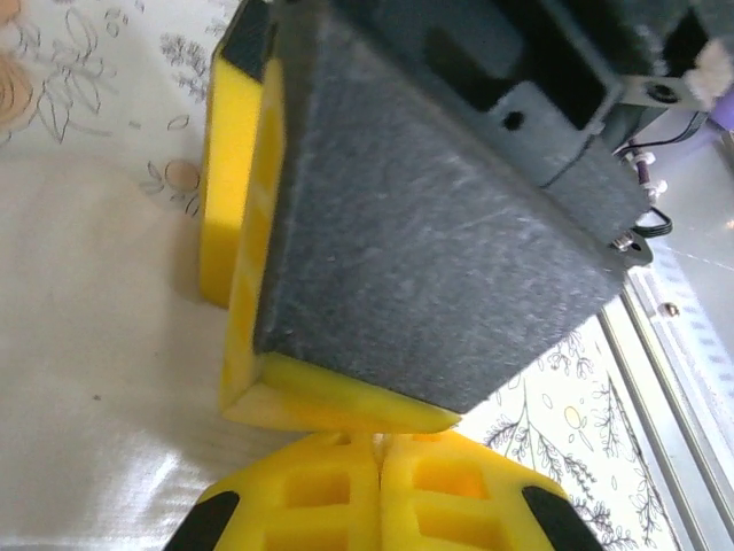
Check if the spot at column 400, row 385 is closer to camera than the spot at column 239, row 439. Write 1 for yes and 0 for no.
1
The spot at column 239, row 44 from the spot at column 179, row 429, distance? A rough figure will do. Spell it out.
Nine centimetres.
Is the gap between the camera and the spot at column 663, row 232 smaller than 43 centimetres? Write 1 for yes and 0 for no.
1
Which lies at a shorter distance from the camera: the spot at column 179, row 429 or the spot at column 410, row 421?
The spot at column 410, row 421.
